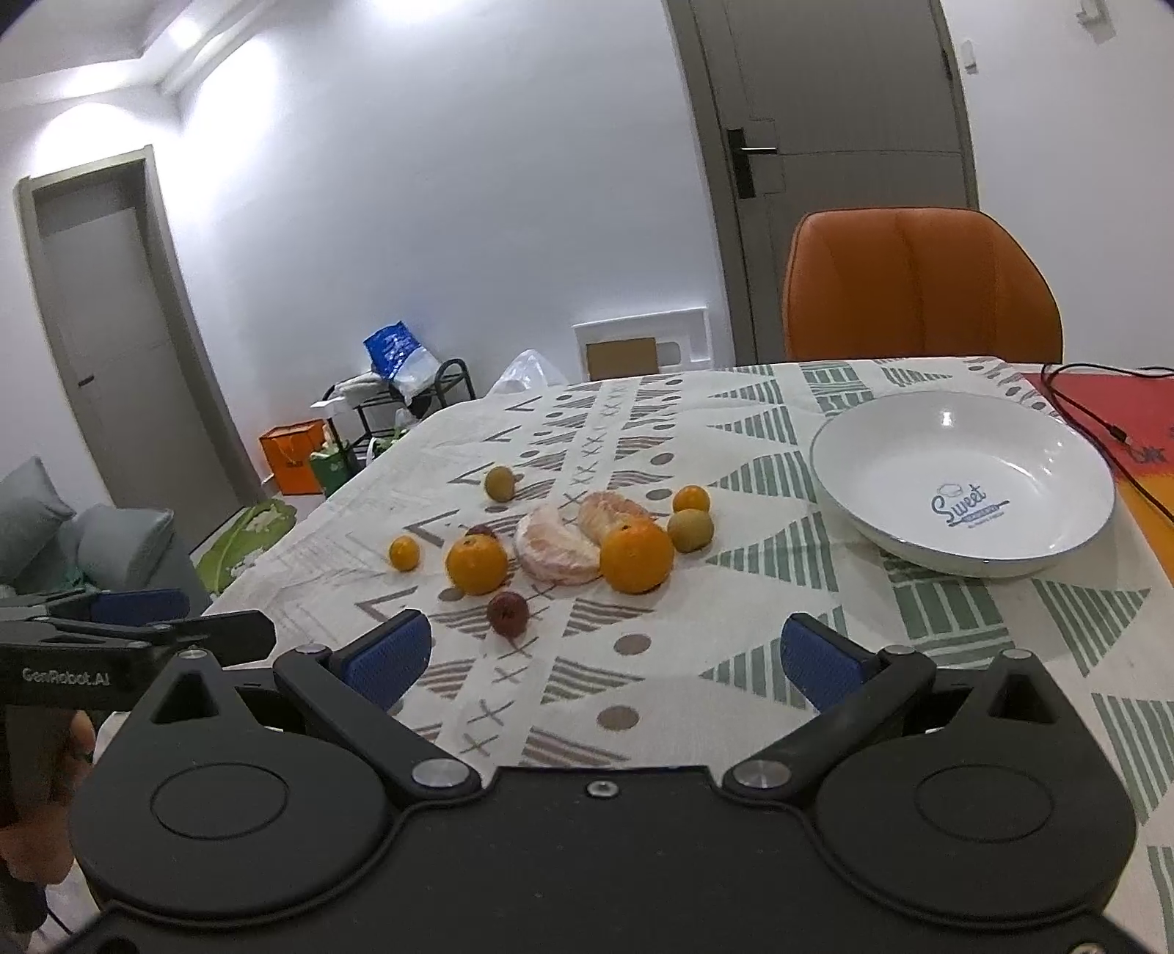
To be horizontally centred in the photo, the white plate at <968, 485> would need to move left.
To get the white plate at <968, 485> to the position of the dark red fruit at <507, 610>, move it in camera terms 12 inches to the left, 3 inches down and 1 inch back.
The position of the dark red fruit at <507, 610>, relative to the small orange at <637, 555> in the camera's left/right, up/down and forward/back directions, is 3 inches to the left, 1 inch down and 0 inches back.
